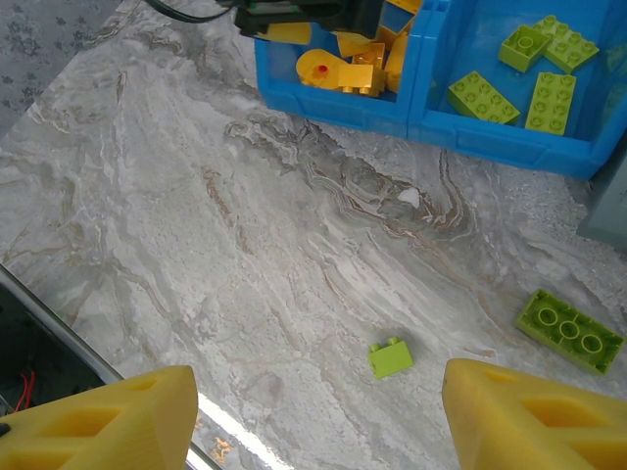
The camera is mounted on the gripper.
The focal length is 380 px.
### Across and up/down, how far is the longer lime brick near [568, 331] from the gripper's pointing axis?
right by 190 mm, then down by 115 mm

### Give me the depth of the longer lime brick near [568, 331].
roughly 285 mm

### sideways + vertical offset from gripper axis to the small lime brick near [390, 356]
right by 57 mm, then down by 135 mm

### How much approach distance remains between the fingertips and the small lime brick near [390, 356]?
roughly 154 mm

